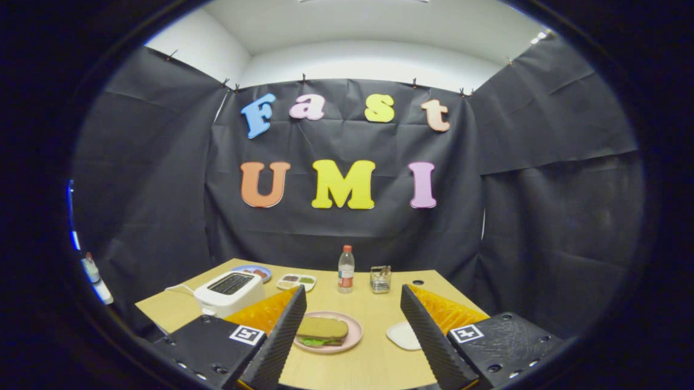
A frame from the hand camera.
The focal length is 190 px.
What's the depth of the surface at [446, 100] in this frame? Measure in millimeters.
1069
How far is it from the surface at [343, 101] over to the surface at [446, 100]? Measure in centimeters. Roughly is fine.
72
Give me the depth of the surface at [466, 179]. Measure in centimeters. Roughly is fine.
102
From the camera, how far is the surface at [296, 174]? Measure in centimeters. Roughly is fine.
110
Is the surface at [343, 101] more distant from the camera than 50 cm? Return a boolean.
True
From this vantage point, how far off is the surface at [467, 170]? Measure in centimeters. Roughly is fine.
102
